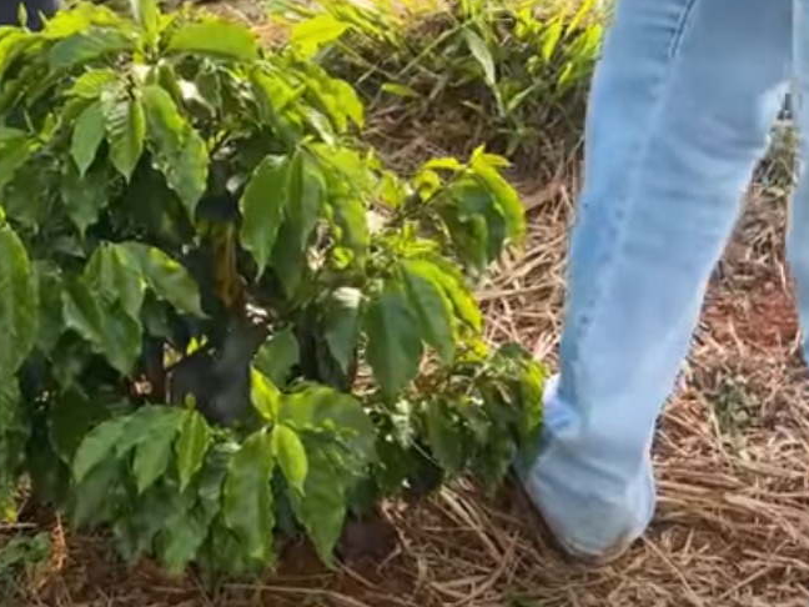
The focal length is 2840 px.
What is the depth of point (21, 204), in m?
2.968
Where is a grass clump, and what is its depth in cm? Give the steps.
Pixel: (467, 33)
Opposite edges: (272, 11), (602, 39)
Size in the image = √((602 − 272)² + (39 − 11)²) = 331 px
Actual size ≈ 51.6 cm
Depth = focal length × actual size ÷ size in the image = 2840 × 51.6 ÷ 331 = 442.7 cm
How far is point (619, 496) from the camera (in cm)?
330.4
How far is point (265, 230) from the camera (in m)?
2.931
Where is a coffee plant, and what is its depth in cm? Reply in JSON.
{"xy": [167, 300], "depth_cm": 298.0}
